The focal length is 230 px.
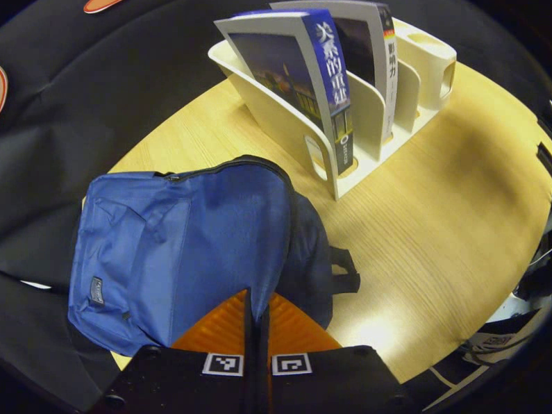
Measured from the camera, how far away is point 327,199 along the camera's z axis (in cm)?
31.0

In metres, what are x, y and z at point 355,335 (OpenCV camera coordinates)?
(0.105, 0.180, 0.222)

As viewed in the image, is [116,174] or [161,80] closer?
[116,174]

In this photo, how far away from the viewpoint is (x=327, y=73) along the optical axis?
0.15 m

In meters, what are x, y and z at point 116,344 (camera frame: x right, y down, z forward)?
(-0.210, 0.223, 0.190)

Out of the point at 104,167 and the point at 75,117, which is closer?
the point at 75,117

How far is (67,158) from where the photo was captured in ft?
1.20

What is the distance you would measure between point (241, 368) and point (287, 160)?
337 millimetres

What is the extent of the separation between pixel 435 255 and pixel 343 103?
9.37 inches

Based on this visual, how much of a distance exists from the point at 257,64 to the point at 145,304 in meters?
0.38

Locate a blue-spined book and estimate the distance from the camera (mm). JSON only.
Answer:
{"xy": [330, 80], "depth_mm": 160}

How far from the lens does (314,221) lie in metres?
0.26

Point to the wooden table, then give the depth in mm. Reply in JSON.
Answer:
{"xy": [430, 226], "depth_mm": 247}

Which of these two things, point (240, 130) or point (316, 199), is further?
point (240, 130)

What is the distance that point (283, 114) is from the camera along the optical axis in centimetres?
22.1

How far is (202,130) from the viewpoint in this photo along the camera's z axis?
45.0 cm

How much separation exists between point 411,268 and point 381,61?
274 millimetres

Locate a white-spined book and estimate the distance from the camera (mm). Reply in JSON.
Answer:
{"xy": [387, 63], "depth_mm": 166}

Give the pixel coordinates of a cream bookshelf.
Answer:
(434,63)

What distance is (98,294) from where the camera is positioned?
0.763ft

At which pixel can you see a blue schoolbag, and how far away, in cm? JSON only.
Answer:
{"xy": [180, 247], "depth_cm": 25.3}

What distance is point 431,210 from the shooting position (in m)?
0.26
